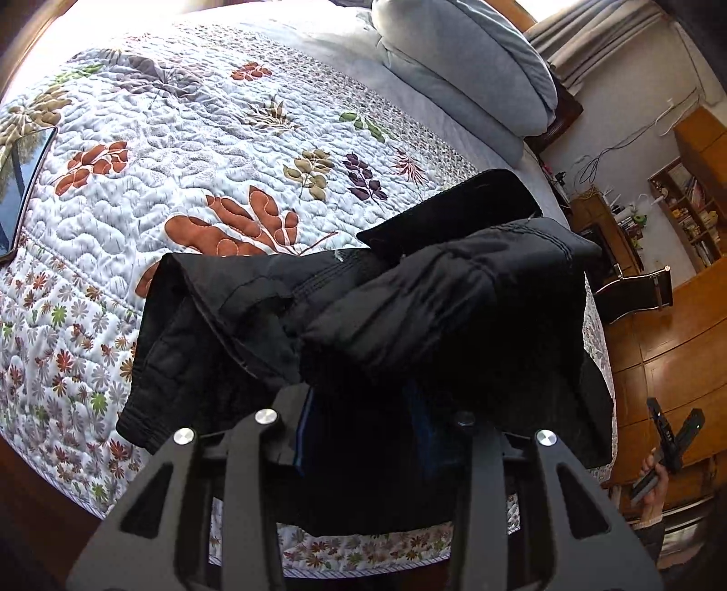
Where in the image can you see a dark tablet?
(18,182)

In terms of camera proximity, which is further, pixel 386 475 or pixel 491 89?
pixel 491 89

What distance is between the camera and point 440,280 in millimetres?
76

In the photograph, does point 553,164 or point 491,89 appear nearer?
point 491,89

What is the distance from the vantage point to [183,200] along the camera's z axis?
17.8 cm

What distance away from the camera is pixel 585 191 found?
5.437 feet

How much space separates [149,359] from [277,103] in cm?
36.8

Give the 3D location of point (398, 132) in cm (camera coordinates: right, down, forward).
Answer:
(6.8, -33.3, 48.6)

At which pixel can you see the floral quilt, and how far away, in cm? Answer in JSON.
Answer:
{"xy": [182, 191], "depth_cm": 18.0}

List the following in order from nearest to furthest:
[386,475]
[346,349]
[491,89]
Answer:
1. [346,349]
2. [386,475]
3. [491,89]

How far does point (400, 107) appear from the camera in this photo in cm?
55.8

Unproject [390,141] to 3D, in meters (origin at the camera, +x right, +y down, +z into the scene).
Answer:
(0.046, -0.278, 0.436)

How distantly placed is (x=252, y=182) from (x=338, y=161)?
134mm

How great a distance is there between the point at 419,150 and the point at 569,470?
571 millimetres

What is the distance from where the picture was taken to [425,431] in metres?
0.073

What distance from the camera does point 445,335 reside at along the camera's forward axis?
0.072m

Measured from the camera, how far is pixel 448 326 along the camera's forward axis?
0.238ft

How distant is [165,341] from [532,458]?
16.2cm

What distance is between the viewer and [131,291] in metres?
0.136
